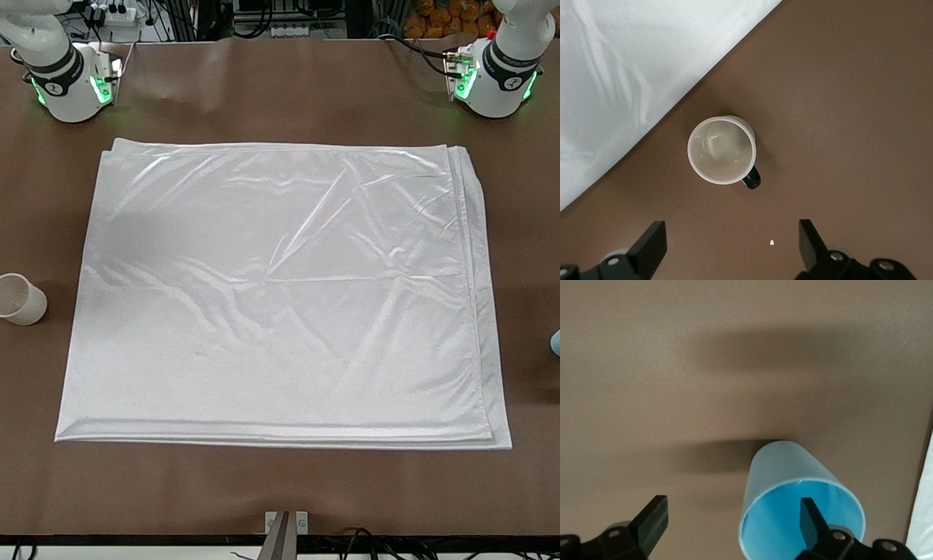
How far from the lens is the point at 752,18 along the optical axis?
1.171 feet

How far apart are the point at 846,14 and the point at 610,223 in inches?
22.21

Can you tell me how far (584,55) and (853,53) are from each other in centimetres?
45.1

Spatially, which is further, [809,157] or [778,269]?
[778,269]

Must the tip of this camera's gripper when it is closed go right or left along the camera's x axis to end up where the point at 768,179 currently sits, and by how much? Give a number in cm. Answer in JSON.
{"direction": "right", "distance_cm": 4.7}

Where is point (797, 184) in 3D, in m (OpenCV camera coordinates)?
(0.087, 0.077, 0.401)

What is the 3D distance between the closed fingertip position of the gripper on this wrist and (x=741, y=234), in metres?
0.287

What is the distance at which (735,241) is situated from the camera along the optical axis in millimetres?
429

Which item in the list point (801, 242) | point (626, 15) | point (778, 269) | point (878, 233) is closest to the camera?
point (801, 242)

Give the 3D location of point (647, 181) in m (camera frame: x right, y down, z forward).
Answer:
(-0.187, 0.075, 0.420)

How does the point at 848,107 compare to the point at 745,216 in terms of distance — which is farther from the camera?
the point at 745,216

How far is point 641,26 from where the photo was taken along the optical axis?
37.1 cm

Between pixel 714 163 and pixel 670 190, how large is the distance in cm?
11.1

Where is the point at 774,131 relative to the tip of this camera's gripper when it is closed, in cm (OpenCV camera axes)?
(5.7, -7.6, 22.4)

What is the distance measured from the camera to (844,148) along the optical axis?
0.384m

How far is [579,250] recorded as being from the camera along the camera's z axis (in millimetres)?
457

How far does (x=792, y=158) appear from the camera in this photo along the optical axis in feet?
1.292

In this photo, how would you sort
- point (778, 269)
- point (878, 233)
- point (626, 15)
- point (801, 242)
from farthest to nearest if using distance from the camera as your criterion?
point (778, 269)
point (878, 233)
point (626, 15)
point (801, 242)

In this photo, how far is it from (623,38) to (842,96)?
0.379 m

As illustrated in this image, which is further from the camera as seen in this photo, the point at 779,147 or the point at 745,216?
the point at 745,216

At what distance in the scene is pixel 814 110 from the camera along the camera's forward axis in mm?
377

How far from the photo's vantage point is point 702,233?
0.431 metres

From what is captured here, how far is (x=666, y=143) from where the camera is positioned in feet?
1.329

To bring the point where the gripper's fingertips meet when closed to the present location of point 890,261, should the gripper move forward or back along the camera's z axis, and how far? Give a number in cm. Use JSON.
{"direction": "back", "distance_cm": 6.8}

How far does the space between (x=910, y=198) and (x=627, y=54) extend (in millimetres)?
548

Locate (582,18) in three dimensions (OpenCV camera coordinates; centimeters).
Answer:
(-27.7, -20.5, 37.5)

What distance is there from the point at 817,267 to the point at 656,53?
0.391m
